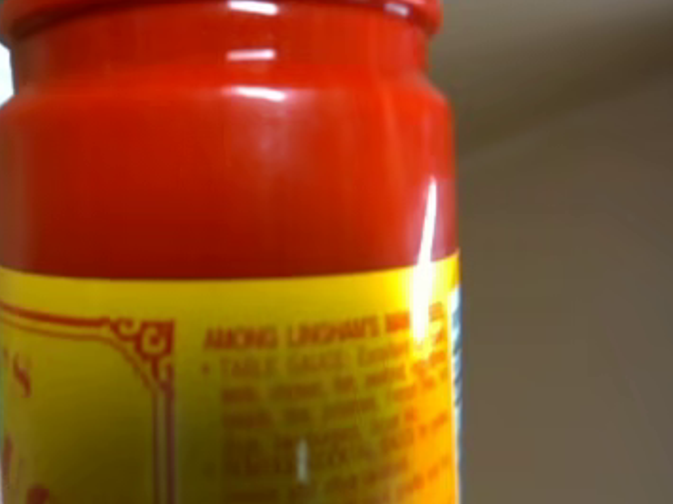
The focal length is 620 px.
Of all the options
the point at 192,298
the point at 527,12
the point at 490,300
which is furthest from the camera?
the point at 490,300

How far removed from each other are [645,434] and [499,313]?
209mm

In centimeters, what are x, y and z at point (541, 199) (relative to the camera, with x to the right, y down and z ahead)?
(25.5, -6.5, 84.0)

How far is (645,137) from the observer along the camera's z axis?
0.79 m

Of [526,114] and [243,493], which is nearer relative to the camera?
[243,493]

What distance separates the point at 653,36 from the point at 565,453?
0.48 meters

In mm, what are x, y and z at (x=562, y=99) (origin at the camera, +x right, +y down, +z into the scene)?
(281, -193, 850)

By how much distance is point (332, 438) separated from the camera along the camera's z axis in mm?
52

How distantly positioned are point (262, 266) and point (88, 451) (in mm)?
22

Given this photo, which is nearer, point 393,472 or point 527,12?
point 393,472

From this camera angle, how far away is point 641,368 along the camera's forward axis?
0.72 m

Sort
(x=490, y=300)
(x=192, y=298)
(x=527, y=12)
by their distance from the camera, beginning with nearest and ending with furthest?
(x=192, y=298) → (x=527, y=12) → (x=490, y=300)

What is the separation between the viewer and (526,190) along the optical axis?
2.804 ft

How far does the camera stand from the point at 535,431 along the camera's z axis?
0.76 meters

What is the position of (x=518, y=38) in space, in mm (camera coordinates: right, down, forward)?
(202, -242, 755)

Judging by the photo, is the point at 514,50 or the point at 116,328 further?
the point at 514,50

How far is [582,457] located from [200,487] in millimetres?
763

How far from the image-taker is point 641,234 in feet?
2.49

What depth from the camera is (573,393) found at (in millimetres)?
752

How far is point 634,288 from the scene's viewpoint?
0.75 meters

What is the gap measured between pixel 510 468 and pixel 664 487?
15.5cm

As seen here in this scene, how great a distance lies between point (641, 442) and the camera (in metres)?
0.70
